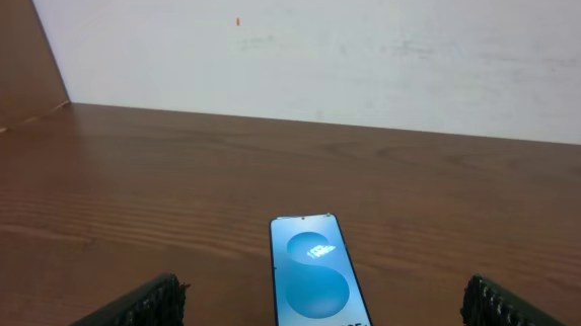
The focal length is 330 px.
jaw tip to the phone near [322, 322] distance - 18.4 centimeters
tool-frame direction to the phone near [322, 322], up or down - down
